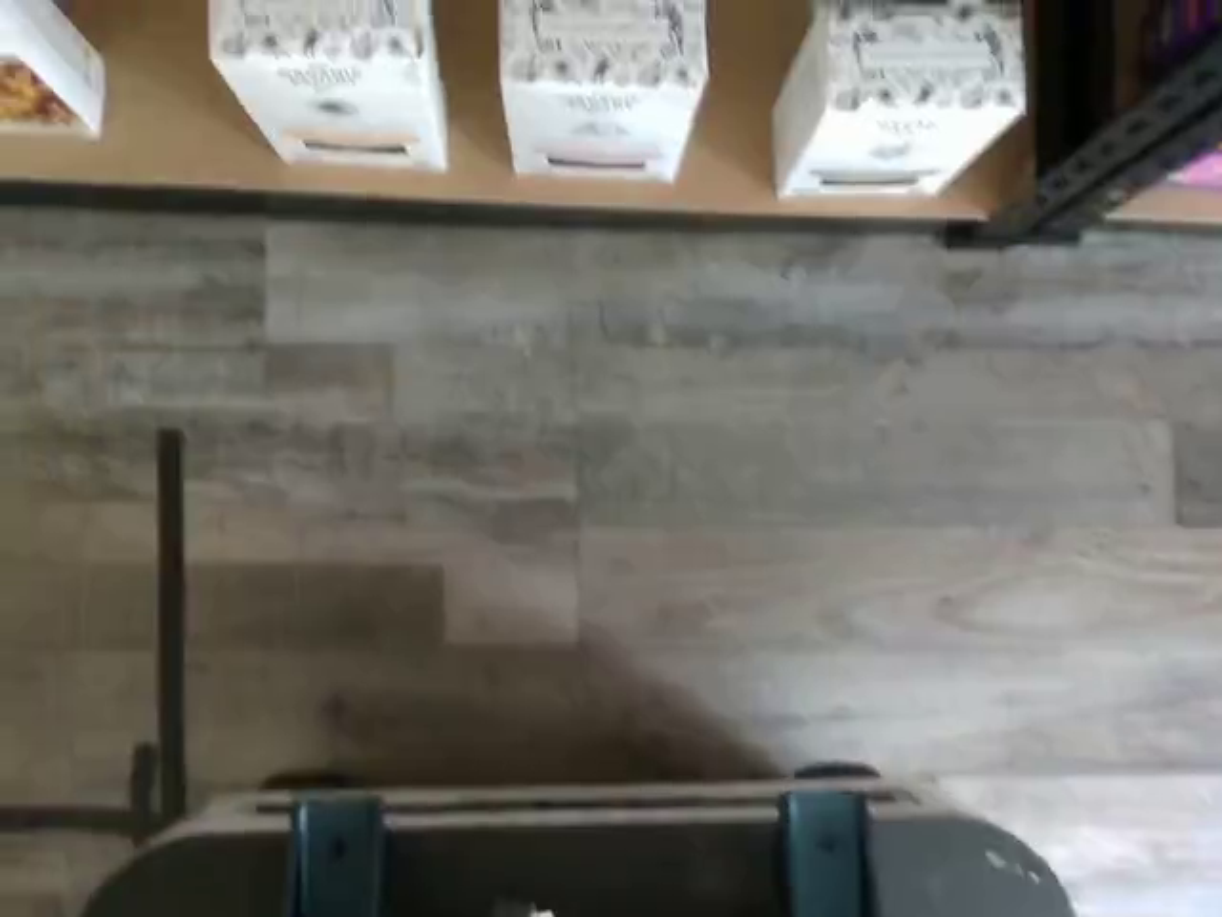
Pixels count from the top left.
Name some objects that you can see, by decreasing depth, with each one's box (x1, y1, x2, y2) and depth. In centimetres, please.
white food box: [0, 0, 105, 138], 75.8 cm
white food box: [210, 0, 447, 170], 70.2 cm
white food box: [773, 0, 1027, 197], 68.7 cm
white food box: [500, 0, 708, 181], 68.7 cm

